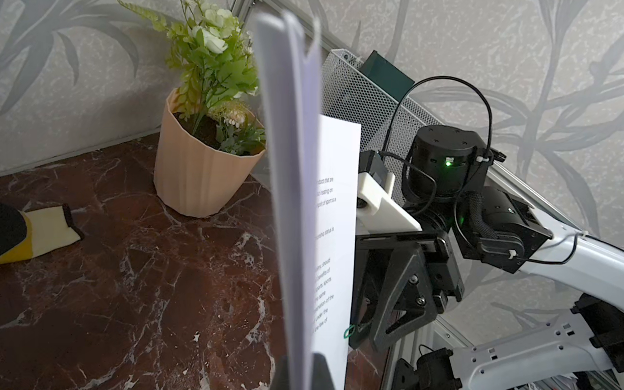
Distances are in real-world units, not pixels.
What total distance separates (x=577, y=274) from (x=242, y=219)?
58.2 centimetres

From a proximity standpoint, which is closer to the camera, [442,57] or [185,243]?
[185,243]

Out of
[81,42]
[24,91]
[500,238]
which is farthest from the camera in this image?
[81,42]

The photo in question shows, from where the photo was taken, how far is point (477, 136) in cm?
34.7

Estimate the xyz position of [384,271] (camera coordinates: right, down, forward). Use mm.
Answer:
(65, 65, 307)

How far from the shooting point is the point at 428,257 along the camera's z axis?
0.987 ft

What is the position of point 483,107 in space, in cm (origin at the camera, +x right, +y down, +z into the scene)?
(35.3, -17.0, 68.7)

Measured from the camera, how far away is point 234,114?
640mm

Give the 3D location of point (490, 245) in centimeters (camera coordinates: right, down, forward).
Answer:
(18.4, 4.8, 34.9)

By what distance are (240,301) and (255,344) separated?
76 millimetres

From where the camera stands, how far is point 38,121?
54.7 cm

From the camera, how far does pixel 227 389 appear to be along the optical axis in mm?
489

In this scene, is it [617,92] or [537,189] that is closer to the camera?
[617,92]

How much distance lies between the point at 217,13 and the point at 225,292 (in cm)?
45.3

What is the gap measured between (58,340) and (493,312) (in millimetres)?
882

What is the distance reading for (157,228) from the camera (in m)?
0.61

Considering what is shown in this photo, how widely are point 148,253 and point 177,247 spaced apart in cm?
5.2

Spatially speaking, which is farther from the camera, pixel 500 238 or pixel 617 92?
pixel 617 92

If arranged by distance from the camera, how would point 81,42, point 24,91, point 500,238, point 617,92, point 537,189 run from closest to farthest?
point 500,238
point 24,91
point 81,42
point 617,92
point 537,189

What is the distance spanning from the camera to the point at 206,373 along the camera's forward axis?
48.8cm

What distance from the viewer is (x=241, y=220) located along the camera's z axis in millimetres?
743

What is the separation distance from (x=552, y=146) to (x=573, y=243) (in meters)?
0.38

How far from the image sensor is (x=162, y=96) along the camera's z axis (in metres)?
0.78
